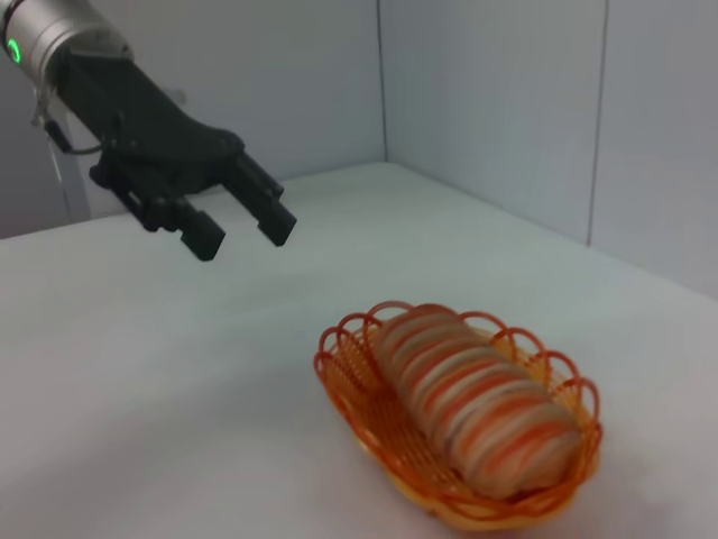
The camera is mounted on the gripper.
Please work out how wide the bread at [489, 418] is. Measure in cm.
roughly 5.9 centimeters
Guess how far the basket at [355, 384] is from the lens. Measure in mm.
roughly 409 millimeters
